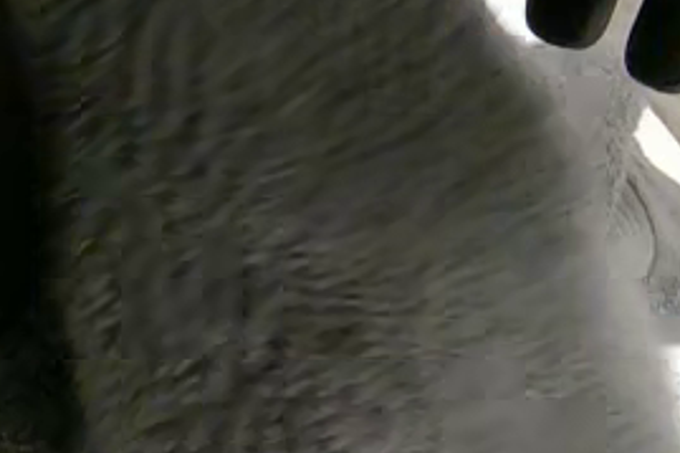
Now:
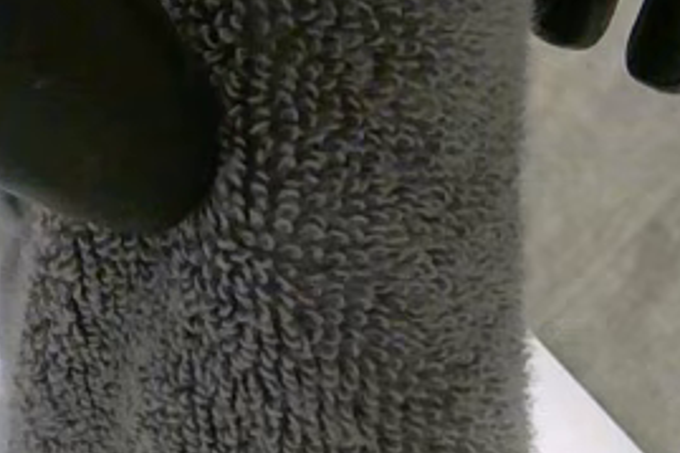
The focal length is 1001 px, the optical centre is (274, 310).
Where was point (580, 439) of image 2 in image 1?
out of view
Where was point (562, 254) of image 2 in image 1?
out of view
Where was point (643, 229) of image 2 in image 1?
out of view
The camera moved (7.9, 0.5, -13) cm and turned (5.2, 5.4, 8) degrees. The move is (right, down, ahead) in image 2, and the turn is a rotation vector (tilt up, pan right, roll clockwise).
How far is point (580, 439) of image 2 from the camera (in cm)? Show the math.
Match in image 1: out of view, so can't triangulate
Depth by eye ~ 65.7 cm
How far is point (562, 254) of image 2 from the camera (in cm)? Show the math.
Match in image 1: out of view, so can't triangulate
Depth by eye ~ 74.4 cm
